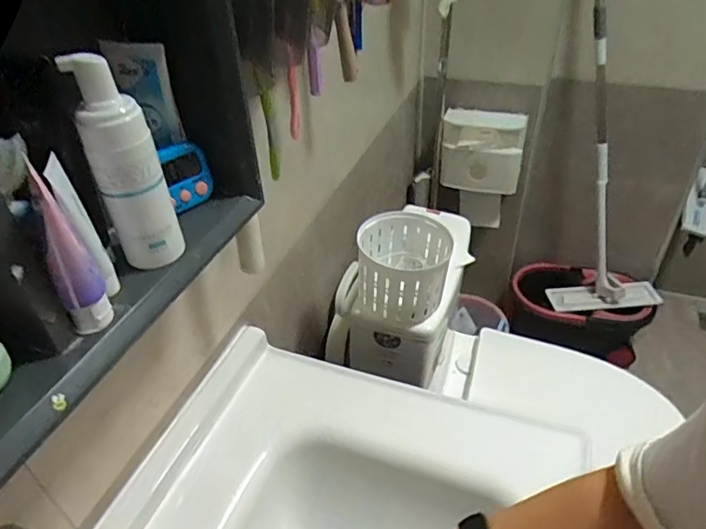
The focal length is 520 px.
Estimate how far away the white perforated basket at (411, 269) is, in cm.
89.9
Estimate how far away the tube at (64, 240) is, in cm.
34.8
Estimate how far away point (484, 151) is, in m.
1.46
